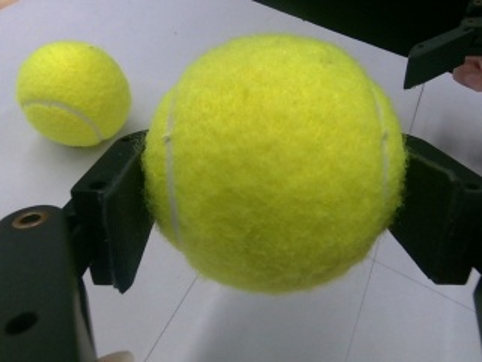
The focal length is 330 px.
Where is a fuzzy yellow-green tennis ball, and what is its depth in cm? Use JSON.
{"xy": [73, 89], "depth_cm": 18.6}
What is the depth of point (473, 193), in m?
0.071
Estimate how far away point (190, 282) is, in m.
0.187
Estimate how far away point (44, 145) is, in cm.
22.9
